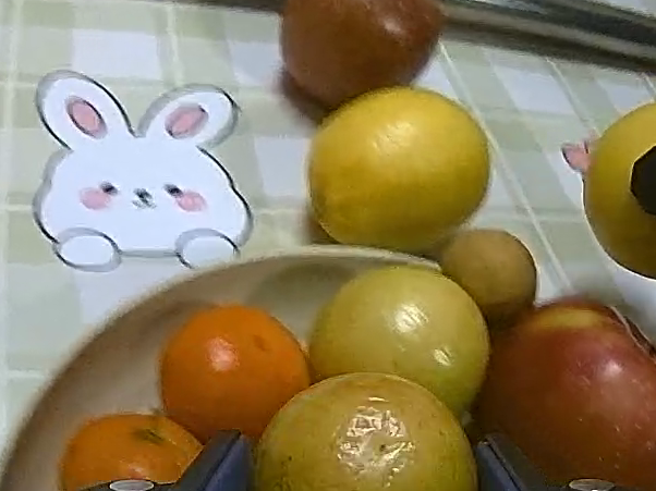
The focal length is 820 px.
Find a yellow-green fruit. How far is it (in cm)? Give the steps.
Pixel: (401, 334)
Endpoints: (320, 308), (488, 359)
Apparent span = sqrt((488 - 320)**2 + (359 - 308)**2) = 176 px
Physical span ~ 4.4 cm
Depth = focal length * physical span / apparent span = 820 * 4.4 / 176 = 20.5 cm
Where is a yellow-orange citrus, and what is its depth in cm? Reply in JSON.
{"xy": [363, 487], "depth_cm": 12.4}
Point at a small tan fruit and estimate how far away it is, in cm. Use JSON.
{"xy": [488, 266], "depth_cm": 22.0}
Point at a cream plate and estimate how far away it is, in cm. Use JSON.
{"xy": [96, 383], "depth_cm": 18.3}
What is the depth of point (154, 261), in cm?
24.2
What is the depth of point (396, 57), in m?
0.292
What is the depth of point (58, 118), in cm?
26.8
